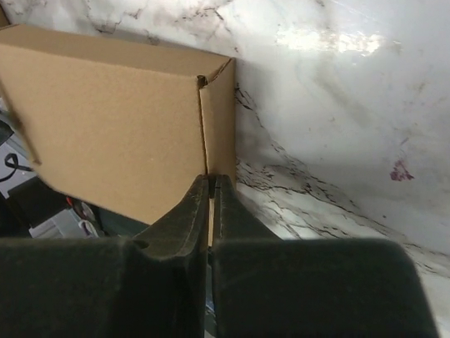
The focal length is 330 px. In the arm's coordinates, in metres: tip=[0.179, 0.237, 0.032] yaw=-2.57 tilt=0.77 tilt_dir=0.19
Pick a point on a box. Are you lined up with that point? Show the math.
Box: at (109, 121)
Where the gripper would land if lowered vertically: (246, 159)
Error right in the image ≈ -0.051 m
Error up in the image ≈ 0.020 m
Image right, in the arm's axes = (cos(yaw), sin(yaw)) = (cos(-2.57), sin(-2.57)) = (-0.841, -0.541)
Image up, in the arm's axes = (-sin(yaw), cos(yaw)) = (0.541, -0.841)
Move = error right × image right + error up × image up = -0.051 × (-0.841, -0.541) + 0.020 × (0.541, -0.841) = (0.054, 0.011) m
New position = tip + move = (0.179, 0.237) + (0.054, 0.011) = (0.233, 0.248) m
Distance to move = √(0.054² + 0.011²) = 0.055 m
Lined up (within 0.02 m)? 0.055 ≥ 0.02, so no
